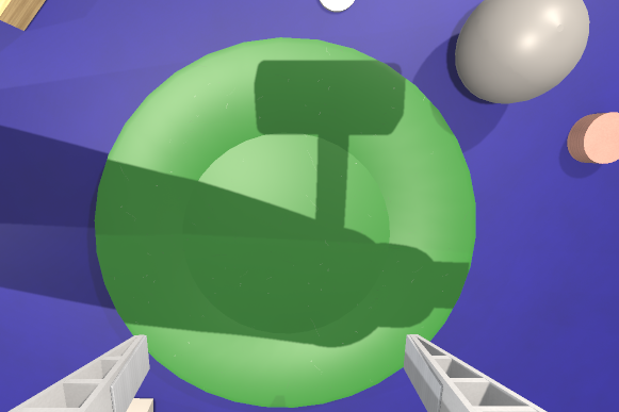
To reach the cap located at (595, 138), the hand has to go right.
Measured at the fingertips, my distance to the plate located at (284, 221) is 9.6 centimeters.
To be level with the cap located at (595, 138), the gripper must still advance 8.5 centimeters.
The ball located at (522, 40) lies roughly 17.5 centimeters from the fingertips.
